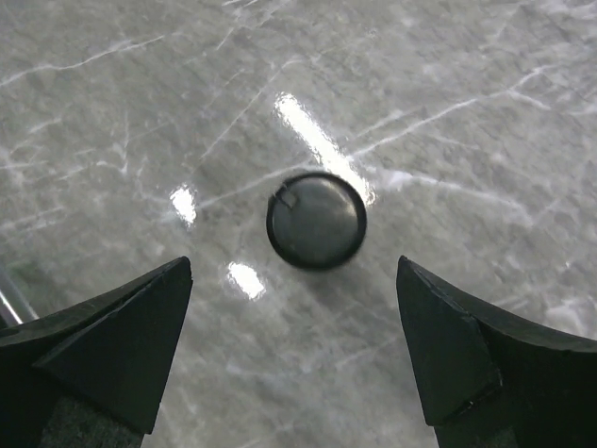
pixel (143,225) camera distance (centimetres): 27
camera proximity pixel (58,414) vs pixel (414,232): pixel (58,414)
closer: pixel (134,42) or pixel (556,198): pixel (556,198)
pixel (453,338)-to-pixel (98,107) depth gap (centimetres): 18
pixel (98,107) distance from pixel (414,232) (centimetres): 24
